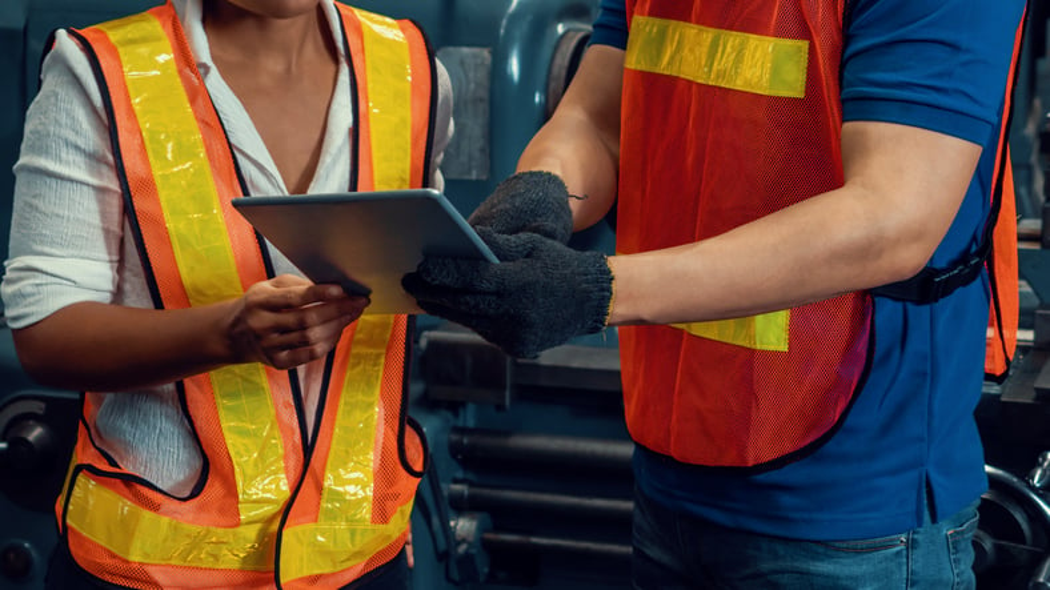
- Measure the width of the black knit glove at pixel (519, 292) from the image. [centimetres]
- 10.0 cm
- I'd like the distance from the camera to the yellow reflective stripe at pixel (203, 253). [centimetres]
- 162.4 cm
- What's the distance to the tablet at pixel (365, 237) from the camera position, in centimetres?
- 140.7 cm
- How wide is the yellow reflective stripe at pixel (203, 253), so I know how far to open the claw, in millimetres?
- 54 mm
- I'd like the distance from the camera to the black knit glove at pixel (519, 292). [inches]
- 54.2 in
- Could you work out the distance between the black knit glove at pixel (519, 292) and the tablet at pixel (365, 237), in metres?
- 0.137 m
